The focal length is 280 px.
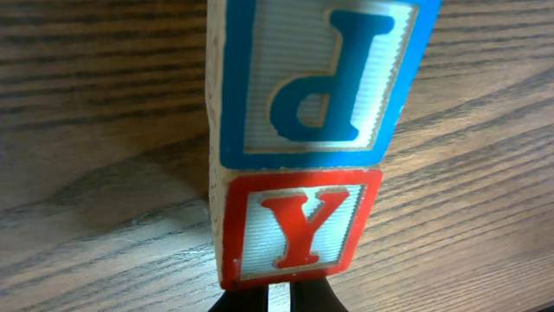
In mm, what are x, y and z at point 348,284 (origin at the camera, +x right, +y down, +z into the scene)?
(32, 58, 127)

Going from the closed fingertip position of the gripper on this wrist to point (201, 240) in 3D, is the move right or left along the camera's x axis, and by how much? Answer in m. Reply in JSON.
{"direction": "left", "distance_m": 0.024}

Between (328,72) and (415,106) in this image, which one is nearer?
(328,72)

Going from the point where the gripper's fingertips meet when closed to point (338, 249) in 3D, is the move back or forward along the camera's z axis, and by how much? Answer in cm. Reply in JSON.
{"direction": "back", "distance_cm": 3.4}

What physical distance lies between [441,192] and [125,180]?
111mm

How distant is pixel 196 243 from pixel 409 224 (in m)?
0.085

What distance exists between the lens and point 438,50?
7.7 centimetres

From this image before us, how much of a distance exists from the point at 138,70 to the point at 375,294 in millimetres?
141

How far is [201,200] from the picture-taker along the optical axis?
82 mm

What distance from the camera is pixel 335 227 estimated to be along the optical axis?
2.26 inches

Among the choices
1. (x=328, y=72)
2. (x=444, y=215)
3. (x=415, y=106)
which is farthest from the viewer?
(x=444, y=215)

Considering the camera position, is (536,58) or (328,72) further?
(536,58)

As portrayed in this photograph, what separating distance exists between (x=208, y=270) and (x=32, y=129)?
2.60 inches

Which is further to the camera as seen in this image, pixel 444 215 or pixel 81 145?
pixel 444 215

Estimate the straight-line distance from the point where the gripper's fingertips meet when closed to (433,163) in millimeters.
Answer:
65

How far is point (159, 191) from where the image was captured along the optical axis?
0.252ft

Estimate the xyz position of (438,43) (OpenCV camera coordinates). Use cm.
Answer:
(4.4, -3.1, 7.6)

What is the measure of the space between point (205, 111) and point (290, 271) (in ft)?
0.138

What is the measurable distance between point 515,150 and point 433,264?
0.066 m

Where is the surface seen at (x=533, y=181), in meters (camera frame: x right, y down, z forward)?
(0.113, 0.011, 0.124)

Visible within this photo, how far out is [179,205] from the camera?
8.1 cm

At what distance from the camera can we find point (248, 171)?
4.6cm

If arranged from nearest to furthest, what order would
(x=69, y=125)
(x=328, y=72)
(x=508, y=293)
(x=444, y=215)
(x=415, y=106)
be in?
(x=328, y=72)
(x=69, y=125)
(x=415, y=106)
(x=444, y=215)
(x=508, y=293)

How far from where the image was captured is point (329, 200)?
0.053 m

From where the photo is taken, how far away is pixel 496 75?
8.7cm

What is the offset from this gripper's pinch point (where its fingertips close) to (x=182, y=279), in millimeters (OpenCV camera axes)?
(-32, 9, 2)

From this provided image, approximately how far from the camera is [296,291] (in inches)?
2.52
